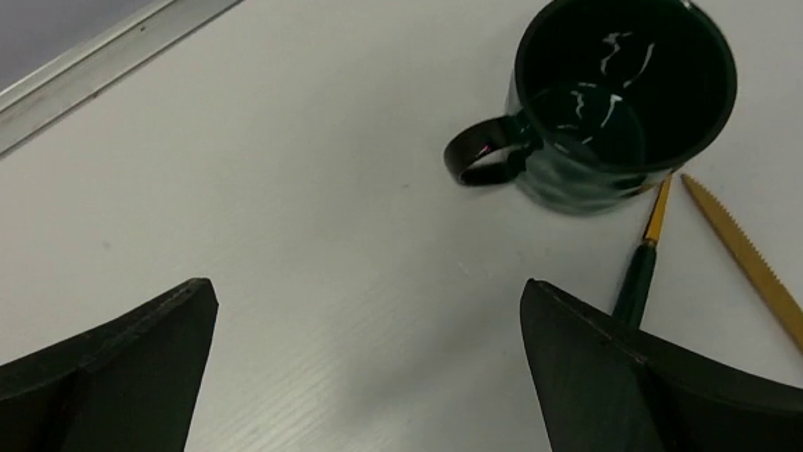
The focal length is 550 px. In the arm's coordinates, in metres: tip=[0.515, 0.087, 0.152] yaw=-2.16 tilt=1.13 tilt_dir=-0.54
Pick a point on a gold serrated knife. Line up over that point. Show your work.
Gold serrated knife: at (753, 267)
Going straight down, the gripper lands at: (400, 330)
Gap right in the image ≈ 0.180 m
Gap up in the image ≈ 0.029 m
Image right, in the arm's axes = (cos(yaw), sin(yaw)) = (cos(-2.16), sin(-2.16)) = (-0.556, -0.831)
Image up, in the arm's axes = (-sin(yaw), cos(yaw)) = (0.831, -0.556)
Move = gap right · image right + gap up · image up = 0.180 · (-0.556, -0.831) + 0.029 · (0.831, -0.556) = (-0.076, -0.166) m
Target = tip + move = (0.515, 0.087) + (-0.076, -0.166) = (0.439, -0.079) m
Length of the move = √((-0.076)² + (-0.166)²) = 0.183 m
Lined up before moving (within 0.02 m)? 0.183 ≥ 0.02, so no
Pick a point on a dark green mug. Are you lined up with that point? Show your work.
Dark green mug: at (621, 94)
Going straight down, the gripper lands at: (400, 330)
Gap right in the image ≈ 0.119 m
Gap up in the image ≈ 0.118 m
Image right, in the arm's axes = (cos(yaw), sin(yaw)) = (cos(-2.16), sin(-2.16)) = (-0.556, -0.831)
Image up, in the arm's axes = (-sin(yaw), cos(yaw)) = (0.831, -0.556)
Move = gap right · image right + gap up · image up = 0.119 · (-0.556, -0.831) + 0.118 · (0.831, -0.556) = (0.032, -0.164) m
Target = tip + move = (0.515, 0.087) + (0.032, -0.164) = (0.547, -0.077) m
Length of the move = √(0.032² + (-0.164)²) = 0.167 m
Lined up (within 0.02 m)? 0.167 ≥ 0.02, so no
